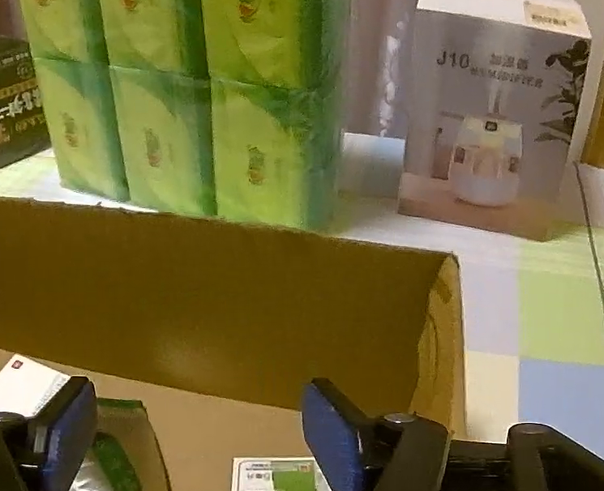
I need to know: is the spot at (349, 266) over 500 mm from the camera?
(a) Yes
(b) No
b

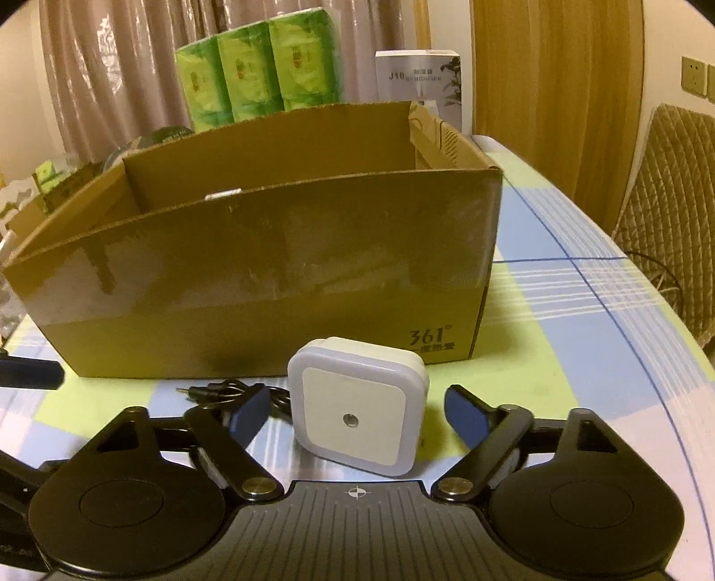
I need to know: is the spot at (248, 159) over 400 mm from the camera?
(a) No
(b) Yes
a

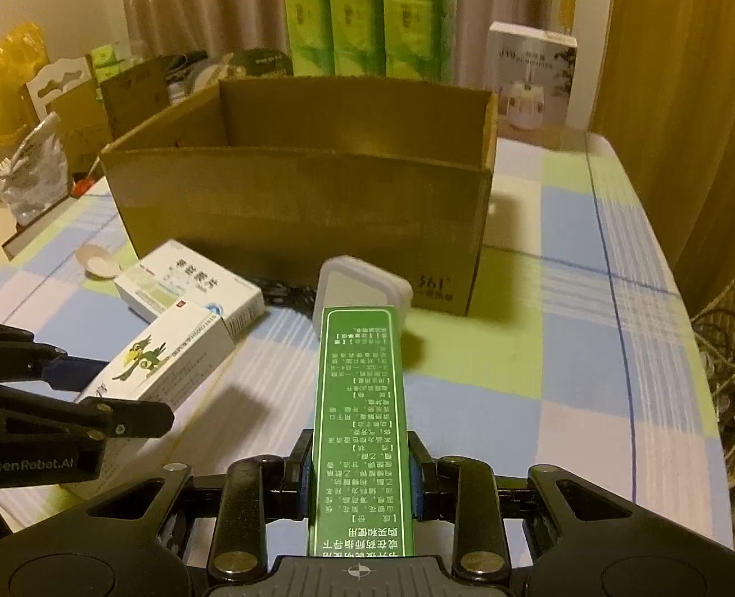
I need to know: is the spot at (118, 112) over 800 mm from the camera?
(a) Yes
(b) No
a

